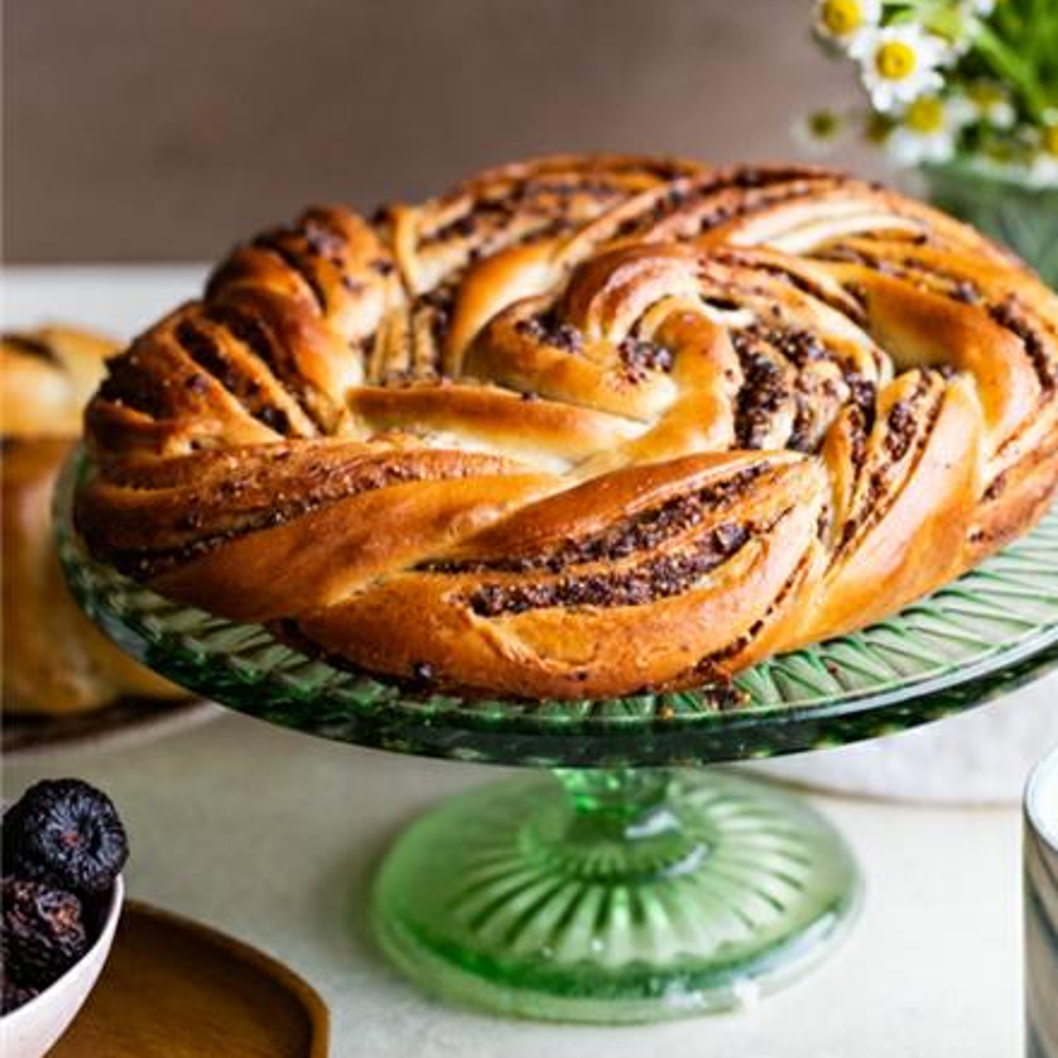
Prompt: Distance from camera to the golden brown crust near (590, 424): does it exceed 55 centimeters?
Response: yes

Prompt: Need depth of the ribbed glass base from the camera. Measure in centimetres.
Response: approximately 96.4 centimeters

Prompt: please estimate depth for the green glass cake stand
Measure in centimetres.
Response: approximately 97.6 centimeters

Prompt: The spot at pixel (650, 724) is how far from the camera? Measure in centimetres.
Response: approximately 81.5 centimeters

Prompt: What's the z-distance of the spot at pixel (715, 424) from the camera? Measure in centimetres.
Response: approximately 85.9 centimeters

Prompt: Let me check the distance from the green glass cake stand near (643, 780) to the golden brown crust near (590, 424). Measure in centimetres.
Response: approximately 15.1 centimeters

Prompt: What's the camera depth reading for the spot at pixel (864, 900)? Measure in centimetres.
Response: approximately 97.4 centimeters

